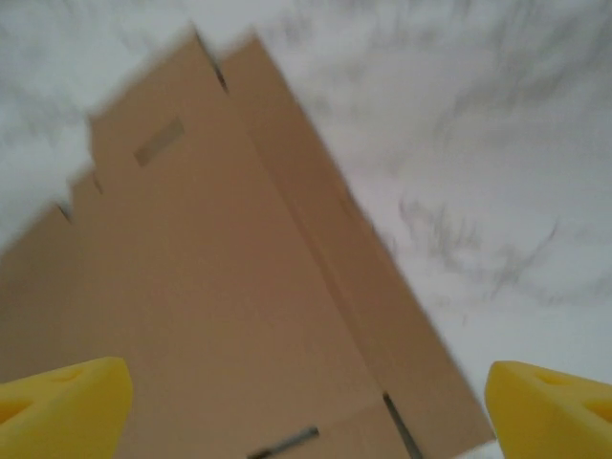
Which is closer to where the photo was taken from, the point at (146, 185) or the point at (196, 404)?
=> the point at (196, 404)
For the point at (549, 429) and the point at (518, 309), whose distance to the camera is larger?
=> the point at (518, 309)
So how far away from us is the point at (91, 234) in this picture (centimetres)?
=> 38.9 centimetres
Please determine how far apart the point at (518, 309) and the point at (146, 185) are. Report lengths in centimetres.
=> 33.0 centimetres
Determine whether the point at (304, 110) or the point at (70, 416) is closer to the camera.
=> the point at (70, 416)
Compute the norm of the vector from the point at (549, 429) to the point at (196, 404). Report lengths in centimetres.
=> 28.4 centimetres
